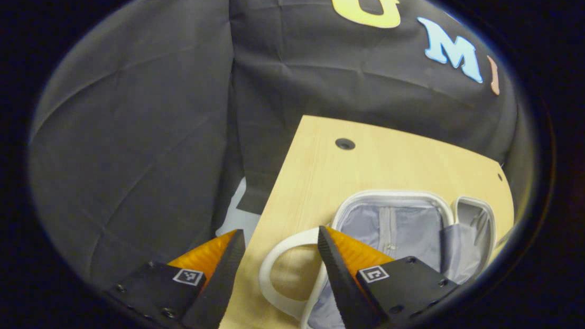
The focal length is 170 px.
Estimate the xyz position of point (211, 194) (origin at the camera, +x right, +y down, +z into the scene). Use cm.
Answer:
(-40.9, 17.7, 76.5)

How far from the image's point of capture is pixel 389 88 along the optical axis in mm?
580

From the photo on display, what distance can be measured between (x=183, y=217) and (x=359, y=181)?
70.3cm

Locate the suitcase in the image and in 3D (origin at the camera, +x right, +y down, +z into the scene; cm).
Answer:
[401,227], at (18.2, 11.8, 21.6)

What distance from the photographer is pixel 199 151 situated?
0.646 metres

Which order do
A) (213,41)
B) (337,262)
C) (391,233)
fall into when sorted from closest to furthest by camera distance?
(337,262), (391,233), (213,41)

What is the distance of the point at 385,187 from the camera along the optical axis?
0.345 m

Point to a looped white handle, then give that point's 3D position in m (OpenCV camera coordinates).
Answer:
(279, 269), at (-0.016, 0.179, 0.204)

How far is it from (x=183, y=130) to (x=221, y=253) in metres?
0.616

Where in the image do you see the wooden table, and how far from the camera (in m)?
[363, 163], 0.411 m

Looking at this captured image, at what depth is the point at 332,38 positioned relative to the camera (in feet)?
1.657

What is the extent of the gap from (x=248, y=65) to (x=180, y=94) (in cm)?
41.0

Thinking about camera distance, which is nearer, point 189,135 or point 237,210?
point 189,135

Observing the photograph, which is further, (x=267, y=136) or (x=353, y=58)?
(x=267, y=136)

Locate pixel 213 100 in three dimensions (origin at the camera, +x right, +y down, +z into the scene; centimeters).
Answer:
(-35.7, -33.7, 65.5)

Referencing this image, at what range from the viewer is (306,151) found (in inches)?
17.57

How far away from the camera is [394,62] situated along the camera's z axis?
1.594 ft

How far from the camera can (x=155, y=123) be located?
407 millimetres

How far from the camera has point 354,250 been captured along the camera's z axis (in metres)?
0.100

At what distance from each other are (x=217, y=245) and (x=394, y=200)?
269 millimetres
